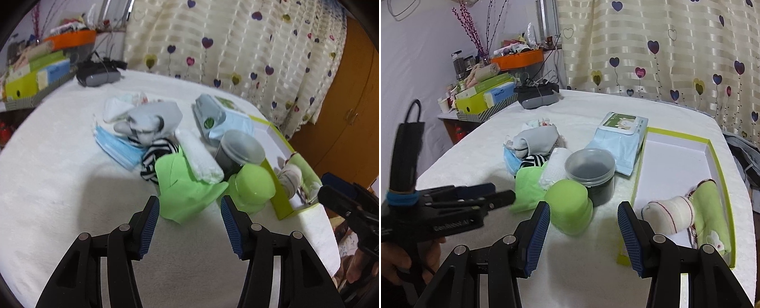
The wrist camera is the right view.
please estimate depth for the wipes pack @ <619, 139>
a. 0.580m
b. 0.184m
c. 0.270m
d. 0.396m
c
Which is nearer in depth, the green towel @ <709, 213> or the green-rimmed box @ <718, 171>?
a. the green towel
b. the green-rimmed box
a
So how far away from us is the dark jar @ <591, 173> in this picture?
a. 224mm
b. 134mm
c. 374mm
a
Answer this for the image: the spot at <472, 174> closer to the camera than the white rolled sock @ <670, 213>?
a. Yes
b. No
b
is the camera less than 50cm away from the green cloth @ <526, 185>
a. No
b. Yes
b
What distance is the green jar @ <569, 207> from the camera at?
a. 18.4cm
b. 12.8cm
a
